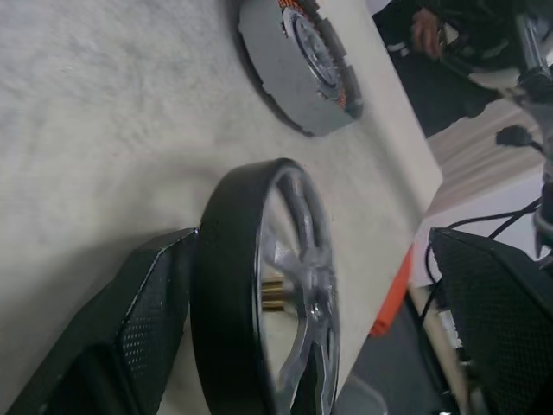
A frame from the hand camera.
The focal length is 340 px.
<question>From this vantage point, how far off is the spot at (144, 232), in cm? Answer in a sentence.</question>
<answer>Seen from the camera, the spot at (144, 232) lies at a depth of 10.0 cm.</answer>
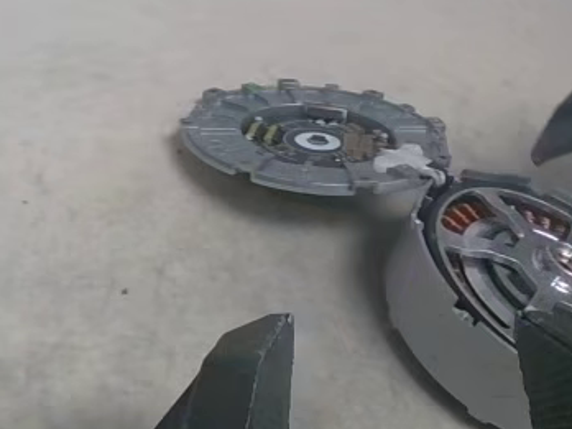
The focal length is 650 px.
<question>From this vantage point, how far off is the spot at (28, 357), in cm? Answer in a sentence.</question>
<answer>Seen from the camera, the spot at (28, 357) lies at a depth of 14.3 cm.</answer>
